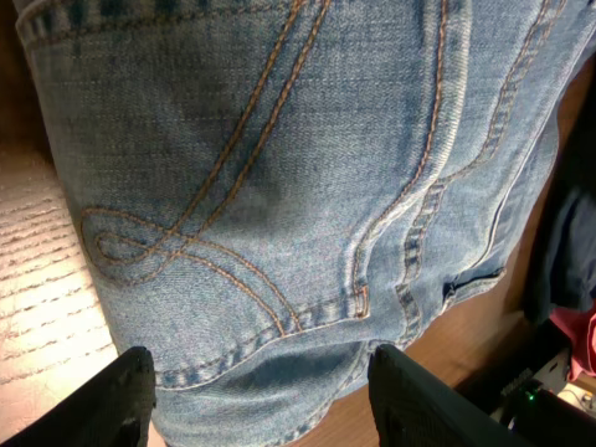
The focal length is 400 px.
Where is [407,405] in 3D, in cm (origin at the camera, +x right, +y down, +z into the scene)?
(2.0, 3.3, 7.5)

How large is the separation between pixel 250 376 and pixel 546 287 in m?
0.323

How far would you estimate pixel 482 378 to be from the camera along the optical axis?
1.297 ft

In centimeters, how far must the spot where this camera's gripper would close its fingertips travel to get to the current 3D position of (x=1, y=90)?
11.1

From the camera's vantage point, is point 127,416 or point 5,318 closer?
point 127,416

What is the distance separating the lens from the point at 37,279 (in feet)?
0.441

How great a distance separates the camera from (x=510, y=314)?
39.0 centimetres

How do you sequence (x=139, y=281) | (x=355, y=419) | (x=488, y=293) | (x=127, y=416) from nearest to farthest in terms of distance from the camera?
(x=127, y=416)
(x=139, y=281)
(x=355, y=419)
(x=488, y=293)

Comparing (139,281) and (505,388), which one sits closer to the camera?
(139,281)

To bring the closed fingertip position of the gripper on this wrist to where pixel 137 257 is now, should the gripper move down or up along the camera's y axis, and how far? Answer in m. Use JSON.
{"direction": "up", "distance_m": 0.024}

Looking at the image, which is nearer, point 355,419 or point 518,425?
point 355,419

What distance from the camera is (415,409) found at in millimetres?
72

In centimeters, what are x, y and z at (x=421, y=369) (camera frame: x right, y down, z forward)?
(2.4, 2.8, 8.1)

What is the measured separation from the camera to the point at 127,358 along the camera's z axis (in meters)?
0.080

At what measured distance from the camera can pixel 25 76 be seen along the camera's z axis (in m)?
0.116

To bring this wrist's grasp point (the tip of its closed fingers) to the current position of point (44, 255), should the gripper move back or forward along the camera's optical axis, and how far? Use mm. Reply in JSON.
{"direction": "forward", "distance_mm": 39}

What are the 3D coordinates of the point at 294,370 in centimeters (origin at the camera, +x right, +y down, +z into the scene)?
(-0.2, 6.6, 18.2)

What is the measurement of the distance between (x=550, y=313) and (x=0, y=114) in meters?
0.441

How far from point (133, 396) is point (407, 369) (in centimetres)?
5.4

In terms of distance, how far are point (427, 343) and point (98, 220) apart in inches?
10.71

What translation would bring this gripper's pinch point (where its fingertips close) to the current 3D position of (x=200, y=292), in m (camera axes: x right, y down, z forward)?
(-0.023, -0.011, 0.036)

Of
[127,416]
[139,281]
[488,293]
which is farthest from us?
[488,293]

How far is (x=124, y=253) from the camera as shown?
11.7 centimetres

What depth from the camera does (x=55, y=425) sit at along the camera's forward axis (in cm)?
5.6

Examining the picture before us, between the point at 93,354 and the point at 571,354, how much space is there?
1.418ft

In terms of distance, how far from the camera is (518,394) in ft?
1.226

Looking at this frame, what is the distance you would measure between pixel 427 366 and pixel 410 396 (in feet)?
0.905
